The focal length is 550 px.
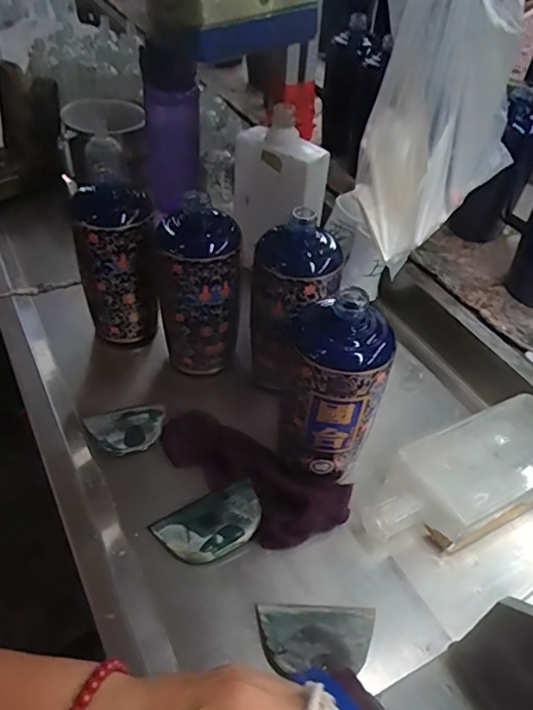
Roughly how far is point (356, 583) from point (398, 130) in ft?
1.256

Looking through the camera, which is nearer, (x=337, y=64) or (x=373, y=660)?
(x=373, y=660)

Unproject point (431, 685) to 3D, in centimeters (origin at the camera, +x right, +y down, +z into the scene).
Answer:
(11.7, 23.5, 37.4)

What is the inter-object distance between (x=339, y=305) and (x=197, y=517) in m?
0.215

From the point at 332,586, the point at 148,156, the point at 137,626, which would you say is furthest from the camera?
the point at 148,156

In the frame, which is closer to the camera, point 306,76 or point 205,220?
point 205,220

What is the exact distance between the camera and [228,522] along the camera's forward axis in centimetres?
45.6

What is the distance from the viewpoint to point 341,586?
444mm

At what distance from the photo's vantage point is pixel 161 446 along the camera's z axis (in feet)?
1.722

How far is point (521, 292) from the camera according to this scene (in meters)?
0.689

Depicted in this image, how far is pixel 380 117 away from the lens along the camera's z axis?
476 millimetres

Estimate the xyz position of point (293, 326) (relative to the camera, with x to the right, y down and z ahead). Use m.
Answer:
(0.025, -0.025, 0.517)

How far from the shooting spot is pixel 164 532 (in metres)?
0.454

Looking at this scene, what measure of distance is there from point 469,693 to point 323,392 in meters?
0.236

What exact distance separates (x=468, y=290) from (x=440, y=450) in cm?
28.1

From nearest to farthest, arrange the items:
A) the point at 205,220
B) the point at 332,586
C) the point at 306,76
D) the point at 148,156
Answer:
the point at 332,586 → the point at 205,220 → the point at 306,76 → the point at 148,156

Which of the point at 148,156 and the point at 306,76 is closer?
the point at 306,76

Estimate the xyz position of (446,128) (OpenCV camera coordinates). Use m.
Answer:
(0.152, -0.190, 0.482)

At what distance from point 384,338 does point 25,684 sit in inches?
12.64

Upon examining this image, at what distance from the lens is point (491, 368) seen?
2.157 feet

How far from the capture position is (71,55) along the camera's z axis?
1.038m

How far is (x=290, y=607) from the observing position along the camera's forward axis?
0.417 meters

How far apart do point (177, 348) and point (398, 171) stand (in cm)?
27.5
